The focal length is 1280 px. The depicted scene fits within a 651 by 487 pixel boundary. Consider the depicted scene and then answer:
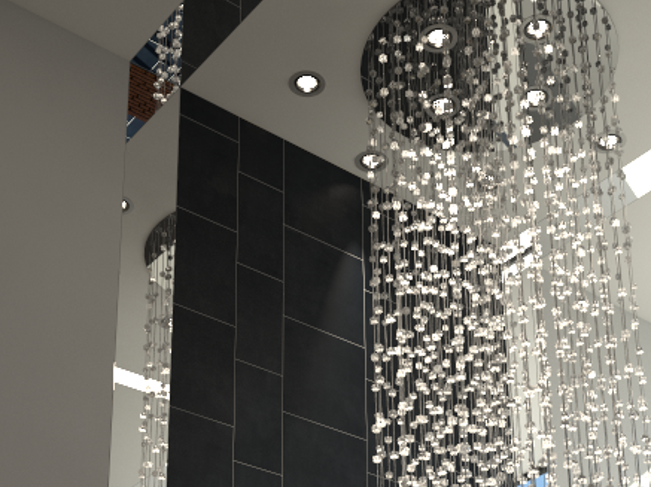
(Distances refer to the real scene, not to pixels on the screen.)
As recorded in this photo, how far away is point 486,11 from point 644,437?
2228 millimetres

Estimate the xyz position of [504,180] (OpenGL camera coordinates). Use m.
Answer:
(0.83, 0.27, -6.29)

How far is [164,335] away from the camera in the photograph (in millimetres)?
6305

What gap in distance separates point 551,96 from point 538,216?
1.64m

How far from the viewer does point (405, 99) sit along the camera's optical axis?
7232 mm

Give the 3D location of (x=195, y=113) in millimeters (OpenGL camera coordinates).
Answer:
(-672, 636, -7147)

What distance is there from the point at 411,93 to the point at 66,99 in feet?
5.44

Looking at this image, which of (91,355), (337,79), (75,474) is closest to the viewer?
(75,474)

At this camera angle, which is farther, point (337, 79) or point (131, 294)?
point (337, 79)

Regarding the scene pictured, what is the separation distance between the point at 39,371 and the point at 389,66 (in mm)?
2480

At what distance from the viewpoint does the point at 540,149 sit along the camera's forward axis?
7.58 meters

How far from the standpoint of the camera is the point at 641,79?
23.4 ft

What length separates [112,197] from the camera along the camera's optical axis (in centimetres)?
651

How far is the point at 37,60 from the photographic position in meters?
6.62

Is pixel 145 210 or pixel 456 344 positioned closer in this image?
pixel 456 344

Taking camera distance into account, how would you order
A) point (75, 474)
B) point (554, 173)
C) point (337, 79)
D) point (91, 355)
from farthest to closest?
1. point (337, 79)
2. point (554, 173)
3. point (91, 355)
4. point (75, 474)

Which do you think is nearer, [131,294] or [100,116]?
[131,294]

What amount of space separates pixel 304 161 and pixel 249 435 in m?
1.82

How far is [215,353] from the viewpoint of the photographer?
6451mm

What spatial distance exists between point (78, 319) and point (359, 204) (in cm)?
217

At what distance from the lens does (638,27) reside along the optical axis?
6824 mm

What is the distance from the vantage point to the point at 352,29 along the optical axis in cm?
684

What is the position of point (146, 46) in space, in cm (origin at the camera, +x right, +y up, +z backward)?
(-89, 93, -693)
